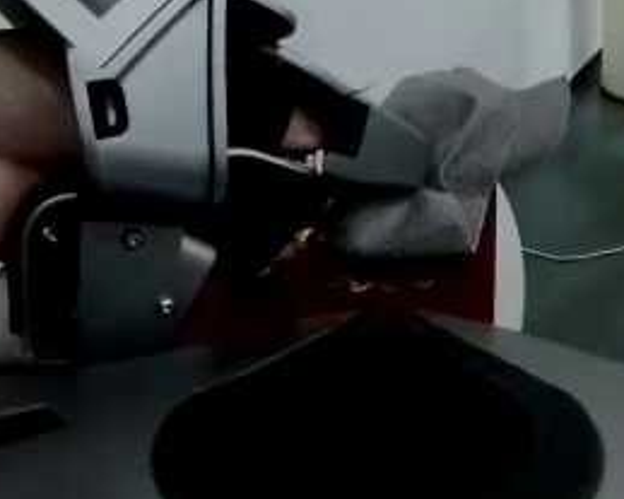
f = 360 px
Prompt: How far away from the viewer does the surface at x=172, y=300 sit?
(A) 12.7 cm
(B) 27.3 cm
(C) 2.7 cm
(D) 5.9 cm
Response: A

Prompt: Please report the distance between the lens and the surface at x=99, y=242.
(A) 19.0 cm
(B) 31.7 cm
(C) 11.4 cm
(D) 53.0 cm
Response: C

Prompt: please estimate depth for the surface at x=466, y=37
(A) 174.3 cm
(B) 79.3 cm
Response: B

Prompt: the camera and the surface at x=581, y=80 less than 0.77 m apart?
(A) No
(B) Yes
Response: A

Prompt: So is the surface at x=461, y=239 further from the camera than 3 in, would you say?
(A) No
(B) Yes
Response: B

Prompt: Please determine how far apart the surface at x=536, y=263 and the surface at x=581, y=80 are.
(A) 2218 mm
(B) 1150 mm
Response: B

